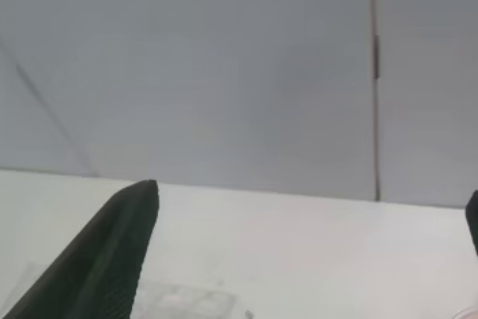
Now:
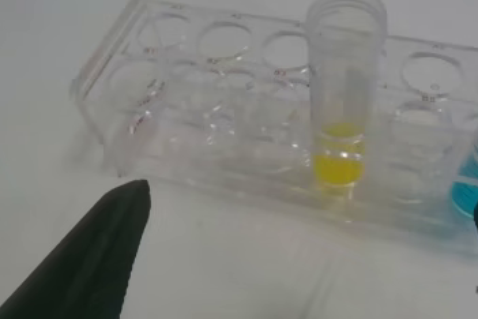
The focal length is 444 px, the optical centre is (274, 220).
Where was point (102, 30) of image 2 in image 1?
[38, 251]
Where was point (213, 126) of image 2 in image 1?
hidden
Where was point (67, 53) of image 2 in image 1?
[16, 269]
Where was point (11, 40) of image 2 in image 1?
out of view
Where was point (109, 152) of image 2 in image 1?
out of view
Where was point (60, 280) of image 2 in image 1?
on the gripper
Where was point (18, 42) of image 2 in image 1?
out of view
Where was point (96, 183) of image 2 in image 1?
out of view
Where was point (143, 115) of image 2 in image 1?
hidden
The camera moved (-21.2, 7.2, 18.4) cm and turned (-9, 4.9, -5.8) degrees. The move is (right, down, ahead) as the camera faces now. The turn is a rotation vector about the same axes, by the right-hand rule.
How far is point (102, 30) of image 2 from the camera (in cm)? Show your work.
In image 1: (38, 251)
Lens distortion: small
Corrected for the turn = (38, 251) rotated by (9, -4.9, 5.8) degrees = (-13, 154)
Disparity in y = 154 - 30 = 124 px
Pixels from centre = 154 - 220 = -66 px
Depth = (focal length × move down - pixels from centre × move ahead) / disparity = (444 × 7.2 - (-66) × 18.4) / 124 = (3196.8 - (-1214.4)) / 124 = 4411.2 / 124 = 35.6 cm
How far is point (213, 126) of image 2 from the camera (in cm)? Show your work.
In image 1: hidden, so can't triangulate
Depth ≈ 29.7 cm
